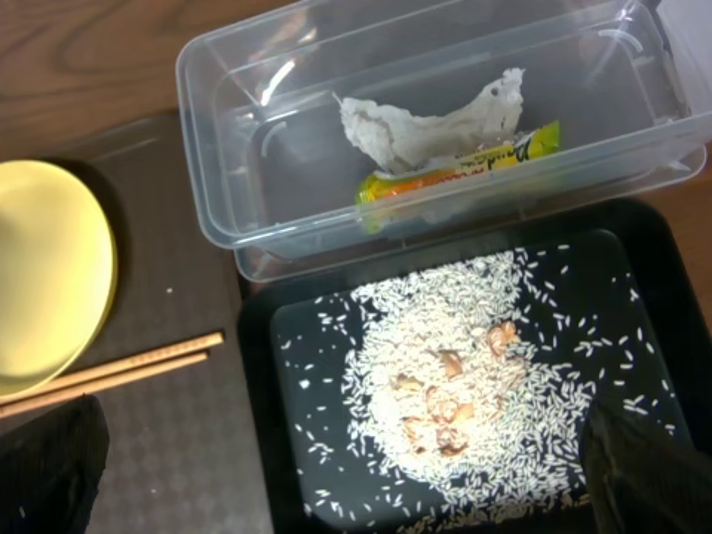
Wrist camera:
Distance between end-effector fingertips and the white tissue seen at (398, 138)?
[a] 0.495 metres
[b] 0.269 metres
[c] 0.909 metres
b
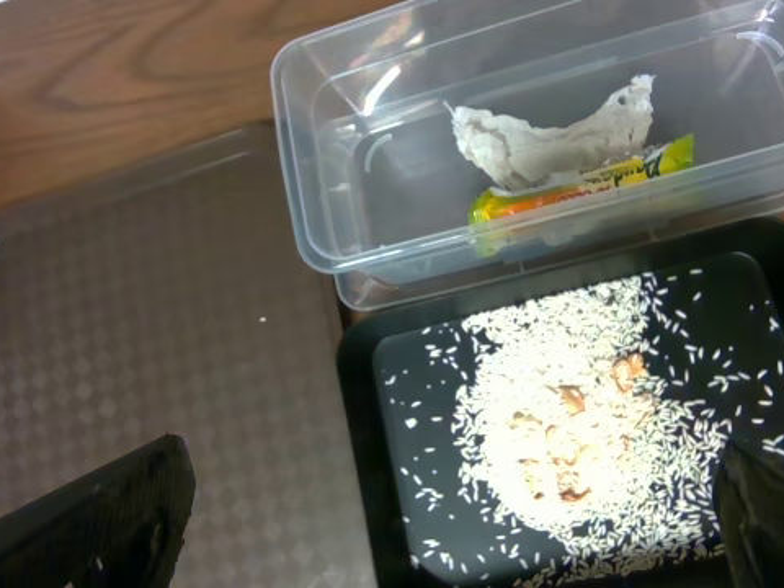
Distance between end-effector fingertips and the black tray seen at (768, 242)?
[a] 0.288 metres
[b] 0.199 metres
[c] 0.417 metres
a
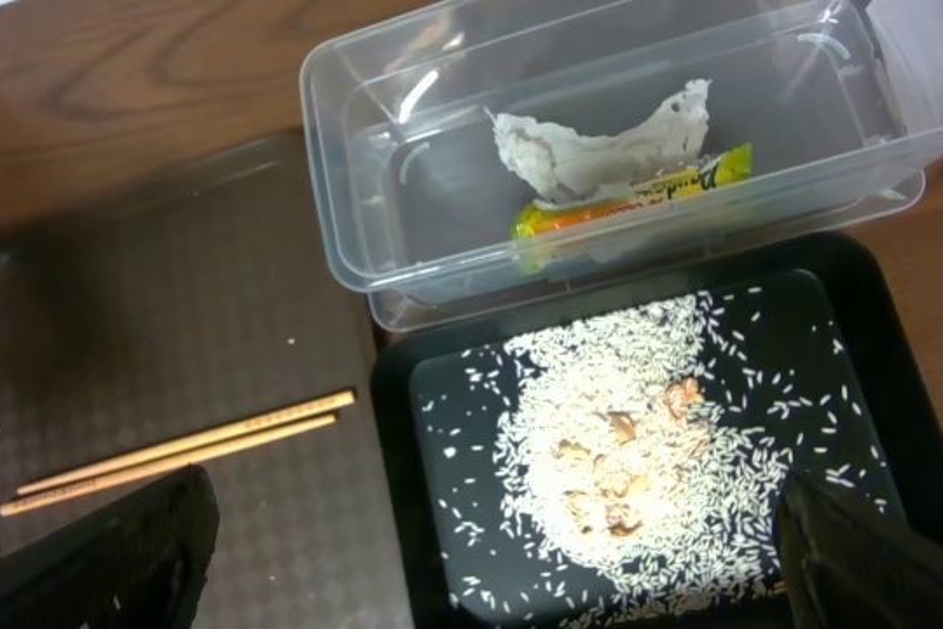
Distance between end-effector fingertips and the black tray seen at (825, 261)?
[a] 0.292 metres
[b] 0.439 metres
a
